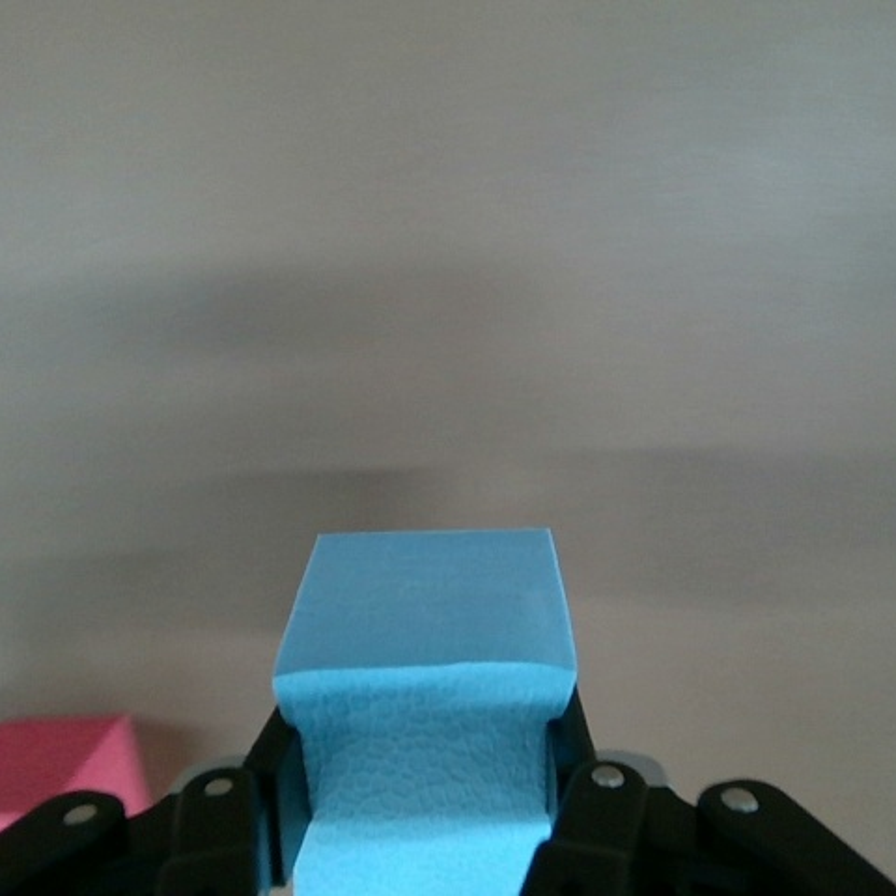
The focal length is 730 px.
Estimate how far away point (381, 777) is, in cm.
13.3
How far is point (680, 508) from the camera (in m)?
0.288
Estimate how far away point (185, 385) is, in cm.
28.2
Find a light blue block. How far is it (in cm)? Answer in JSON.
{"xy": [426, 667], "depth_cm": 12.9}
